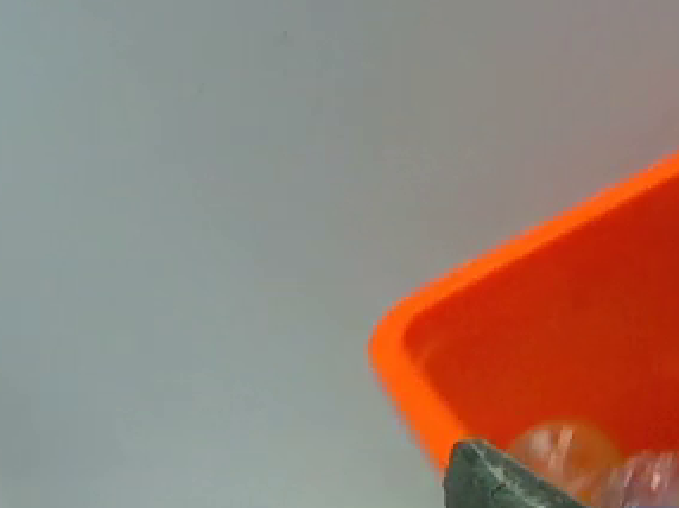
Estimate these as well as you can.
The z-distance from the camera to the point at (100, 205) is 73.9 centimetres.
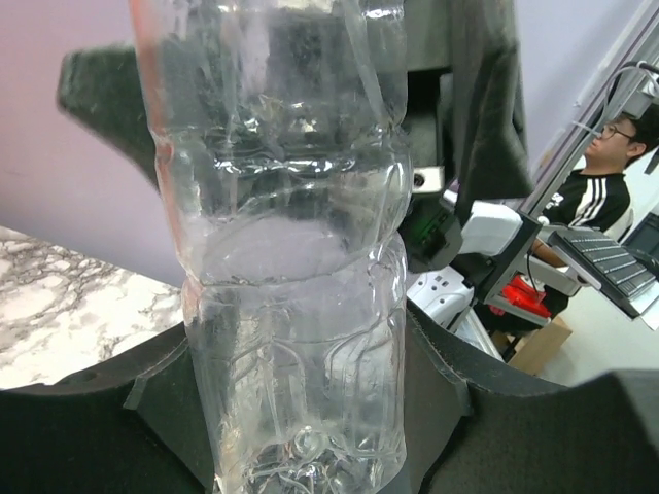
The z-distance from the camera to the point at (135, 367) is 8.1 centimetres.
